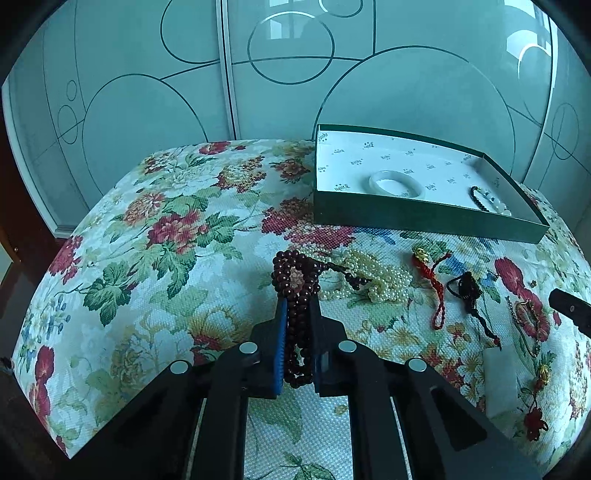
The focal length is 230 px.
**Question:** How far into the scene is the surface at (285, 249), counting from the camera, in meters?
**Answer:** Depth: 0.186m.

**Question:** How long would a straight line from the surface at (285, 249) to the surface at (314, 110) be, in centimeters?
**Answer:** About 31.2cm, straight-line.

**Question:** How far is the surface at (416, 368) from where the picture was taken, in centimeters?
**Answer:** It's roughly 6.0cm from the lens.

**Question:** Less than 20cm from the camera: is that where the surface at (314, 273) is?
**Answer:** yes

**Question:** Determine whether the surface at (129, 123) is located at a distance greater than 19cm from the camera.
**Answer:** yes

